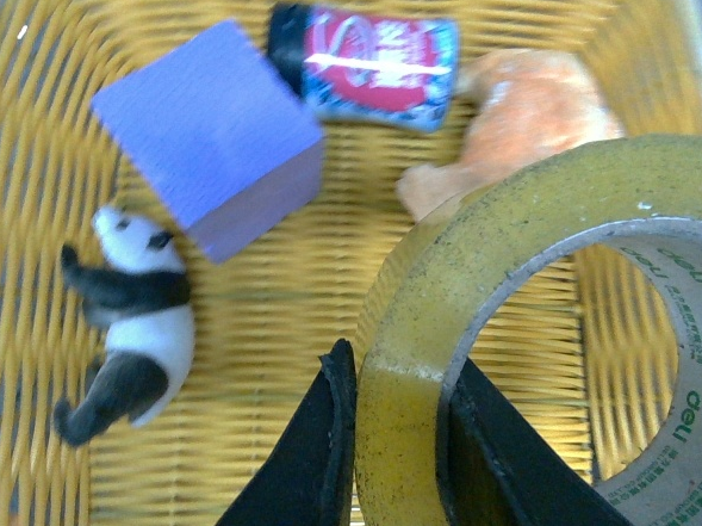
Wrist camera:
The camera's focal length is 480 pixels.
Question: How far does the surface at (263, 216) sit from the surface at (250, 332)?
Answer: I get 52 mm.

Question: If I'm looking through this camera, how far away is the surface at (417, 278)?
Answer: The depth is 80 mm.

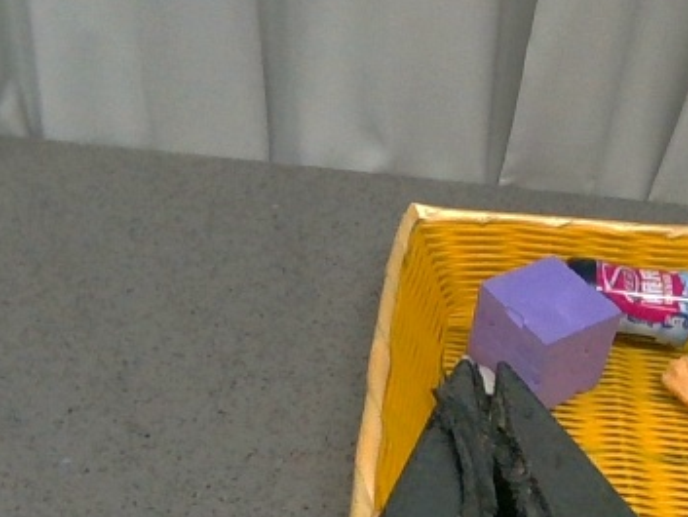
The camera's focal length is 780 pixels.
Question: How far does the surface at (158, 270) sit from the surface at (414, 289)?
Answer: I get 196 mm.

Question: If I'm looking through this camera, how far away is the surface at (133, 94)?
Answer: The depth is 659 mm.

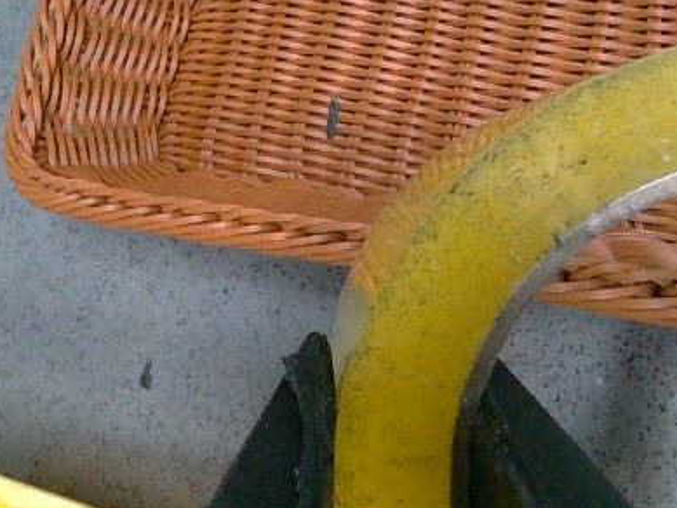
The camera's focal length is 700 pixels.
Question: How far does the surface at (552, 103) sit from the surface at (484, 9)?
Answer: I get 220 mm.

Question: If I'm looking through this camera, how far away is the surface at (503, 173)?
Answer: The depth is 80 mm.

